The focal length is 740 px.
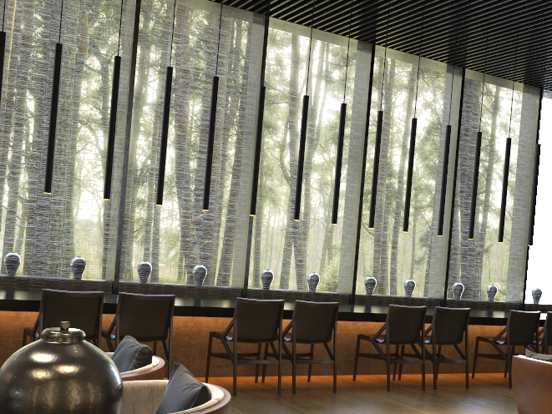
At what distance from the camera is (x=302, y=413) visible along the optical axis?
222 inches

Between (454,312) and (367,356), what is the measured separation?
3.26 ft

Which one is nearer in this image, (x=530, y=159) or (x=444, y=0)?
(x=444, y=0)

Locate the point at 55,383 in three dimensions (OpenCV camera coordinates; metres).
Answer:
(-0.51, 0.41, 1.70)

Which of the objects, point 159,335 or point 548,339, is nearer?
point 159,335

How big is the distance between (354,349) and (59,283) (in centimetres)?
312

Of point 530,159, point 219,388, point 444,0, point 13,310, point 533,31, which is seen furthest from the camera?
point 530,159

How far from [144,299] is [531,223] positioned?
5.29m

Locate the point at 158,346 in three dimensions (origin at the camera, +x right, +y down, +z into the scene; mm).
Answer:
(-1077, 1281, 6749)

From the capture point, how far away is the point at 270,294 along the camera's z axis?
28.6 feet

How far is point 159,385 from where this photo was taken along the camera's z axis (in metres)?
3.43

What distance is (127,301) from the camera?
230 inches

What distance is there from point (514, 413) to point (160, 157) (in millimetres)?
3895

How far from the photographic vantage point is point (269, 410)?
5688mm

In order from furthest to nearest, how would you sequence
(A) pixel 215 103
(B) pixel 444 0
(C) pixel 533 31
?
(C) pixel 533 31 → (B) pixel 444 0 → (A) pixel 215 103

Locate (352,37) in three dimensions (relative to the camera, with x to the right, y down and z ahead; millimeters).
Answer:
(945, -2060, 9186)

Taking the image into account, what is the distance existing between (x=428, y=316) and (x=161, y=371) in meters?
4.55

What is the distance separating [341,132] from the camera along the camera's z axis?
774cm

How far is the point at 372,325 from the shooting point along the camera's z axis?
7860mm

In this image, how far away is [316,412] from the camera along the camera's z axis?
5711 mm

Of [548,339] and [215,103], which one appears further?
[548,339]

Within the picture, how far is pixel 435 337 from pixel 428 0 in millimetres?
3468

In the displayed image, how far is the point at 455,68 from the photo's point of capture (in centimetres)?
1012
